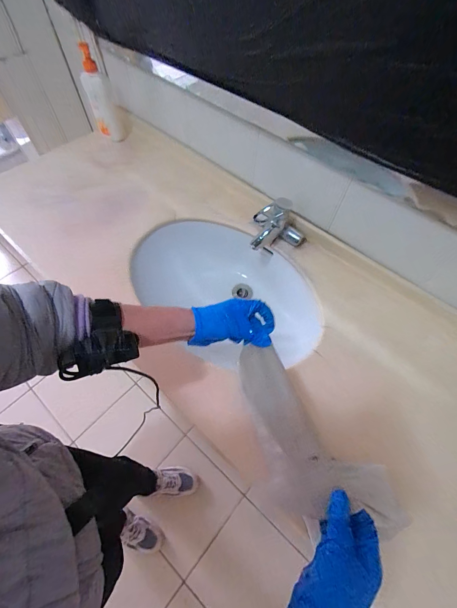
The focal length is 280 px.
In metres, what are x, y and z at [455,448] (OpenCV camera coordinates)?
(0.425, 0.272, 0.532)

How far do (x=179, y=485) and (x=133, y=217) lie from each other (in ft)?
3.271

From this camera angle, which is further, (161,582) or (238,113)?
(161,582)

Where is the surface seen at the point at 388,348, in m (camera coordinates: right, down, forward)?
(0.337, 0.093, 0.597)

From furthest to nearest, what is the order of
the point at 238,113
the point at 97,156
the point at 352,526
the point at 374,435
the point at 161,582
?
the point at 161,582, the point at 97,156, the point at 238,113, the point at 374,435, the point at 352,526

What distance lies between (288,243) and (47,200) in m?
0.709

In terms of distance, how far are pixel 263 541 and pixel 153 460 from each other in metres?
0.524

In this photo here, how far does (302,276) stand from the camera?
75.5 cm

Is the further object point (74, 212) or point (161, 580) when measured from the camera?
point (161, 580)

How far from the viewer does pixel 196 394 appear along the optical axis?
56.6 cm

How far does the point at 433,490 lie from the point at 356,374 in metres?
0.230

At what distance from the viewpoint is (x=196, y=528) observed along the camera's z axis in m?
1.102

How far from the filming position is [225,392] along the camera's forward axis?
0.556m

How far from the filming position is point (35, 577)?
219mm

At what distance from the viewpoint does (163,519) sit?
1117 mm

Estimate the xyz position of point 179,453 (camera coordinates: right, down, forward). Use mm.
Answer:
(-210, 646, 1224)

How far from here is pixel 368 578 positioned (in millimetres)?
287

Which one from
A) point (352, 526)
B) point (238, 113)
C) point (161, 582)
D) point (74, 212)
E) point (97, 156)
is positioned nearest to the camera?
point (352, 526)

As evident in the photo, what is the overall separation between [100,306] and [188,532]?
113.8 cm

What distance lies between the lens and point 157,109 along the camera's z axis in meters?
0.887

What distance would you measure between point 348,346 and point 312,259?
0.260 m

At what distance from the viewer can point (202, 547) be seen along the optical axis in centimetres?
106.8

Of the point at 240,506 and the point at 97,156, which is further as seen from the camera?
the point at 240,506
